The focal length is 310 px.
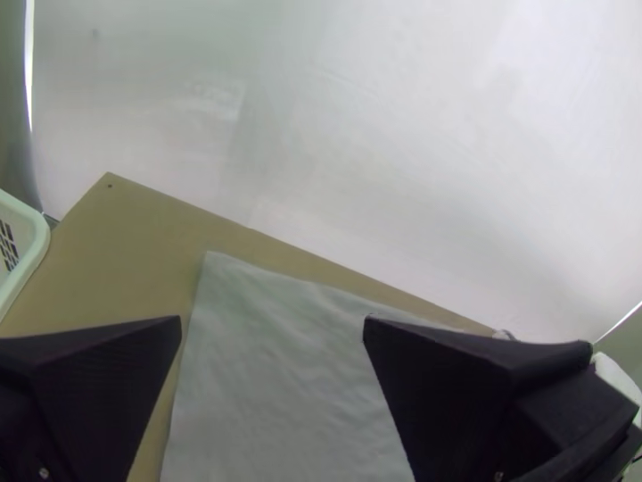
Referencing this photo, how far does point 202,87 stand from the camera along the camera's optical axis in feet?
1.310

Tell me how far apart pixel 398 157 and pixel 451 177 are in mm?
96

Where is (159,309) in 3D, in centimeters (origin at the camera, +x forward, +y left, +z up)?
(29.1, 17.1, -7.4)

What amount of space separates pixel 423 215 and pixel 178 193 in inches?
17.62

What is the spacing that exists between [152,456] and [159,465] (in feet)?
0.035

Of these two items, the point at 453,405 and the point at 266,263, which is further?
the point at 266,263

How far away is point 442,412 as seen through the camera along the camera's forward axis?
6.5 centimetres

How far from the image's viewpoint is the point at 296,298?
0.382m

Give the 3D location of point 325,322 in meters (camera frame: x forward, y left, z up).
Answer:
(0.376, -0.007, -0.102)

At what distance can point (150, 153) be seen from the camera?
1.579 feet

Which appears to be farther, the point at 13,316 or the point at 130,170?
the point at 130,170

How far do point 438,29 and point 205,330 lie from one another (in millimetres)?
468

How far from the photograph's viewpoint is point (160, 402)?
0.231 meters

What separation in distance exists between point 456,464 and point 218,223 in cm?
39.9

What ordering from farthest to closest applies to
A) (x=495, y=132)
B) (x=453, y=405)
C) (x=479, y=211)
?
(x=479, y=211), (x=495, y=132), (x=453, y=405)

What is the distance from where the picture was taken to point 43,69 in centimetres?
35.4

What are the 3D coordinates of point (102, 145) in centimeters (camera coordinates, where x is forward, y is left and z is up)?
(47.6, 42.2, 19.5)

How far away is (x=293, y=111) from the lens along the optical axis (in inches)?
16.48

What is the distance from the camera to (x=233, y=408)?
0.261 m

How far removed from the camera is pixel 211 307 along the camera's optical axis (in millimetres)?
322

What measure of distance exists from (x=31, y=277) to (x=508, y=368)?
0.403 m

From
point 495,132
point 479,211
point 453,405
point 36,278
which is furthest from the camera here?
point 479,211

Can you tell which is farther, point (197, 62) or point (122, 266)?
point (197, 62)
